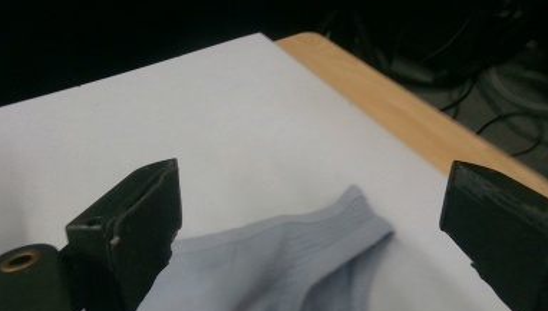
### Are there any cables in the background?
Yes, there are dark cables in the background on the right.

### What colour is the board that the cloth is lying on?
White or light grey

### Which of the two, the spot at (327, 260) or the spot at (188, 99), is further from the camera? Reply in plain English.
Probably the spot at (188, 99).

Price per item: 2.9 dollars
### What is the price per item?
The price per item is 2.9 dollars.

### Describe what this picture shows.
A piece of grey-blue fabric lies on a pale board on a wooden table, between the two dark jaws of a gripper, with cables in the dim background.

